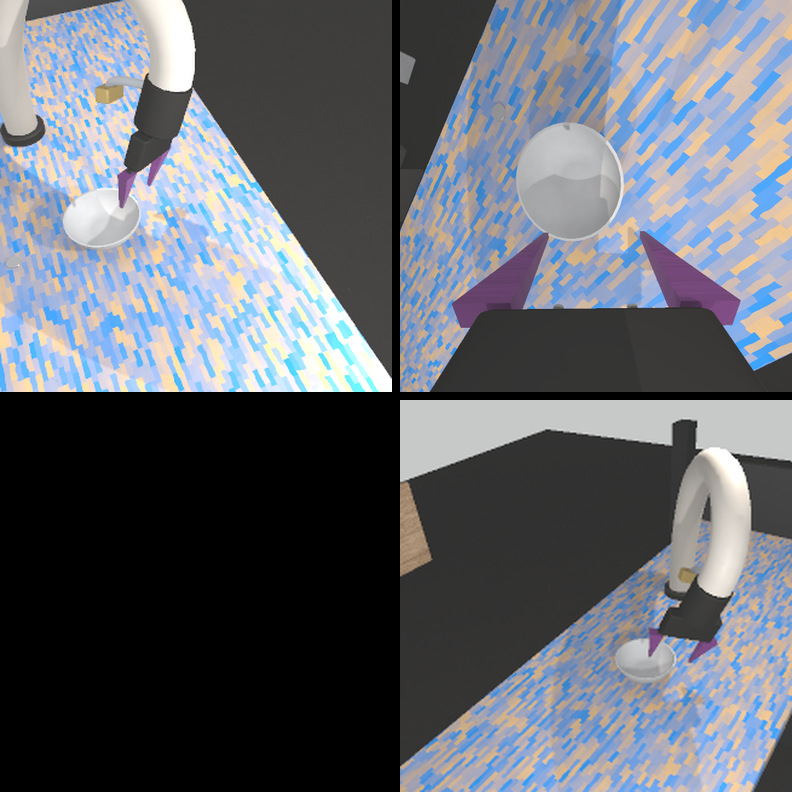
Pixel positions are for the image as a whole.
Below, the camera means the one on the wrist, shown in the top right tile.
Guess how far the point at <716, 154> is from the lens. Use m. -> 0.185 meters
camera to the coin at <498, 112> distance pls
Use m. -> 0.254 meters
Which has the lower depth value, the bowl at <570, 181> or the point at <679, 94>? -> the point at <679, 94>
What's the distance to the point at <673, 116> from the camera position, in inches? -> 7.6 inches
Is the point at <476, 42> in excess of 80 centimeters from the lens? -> yes
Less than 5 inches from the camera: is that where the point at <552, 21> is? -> no
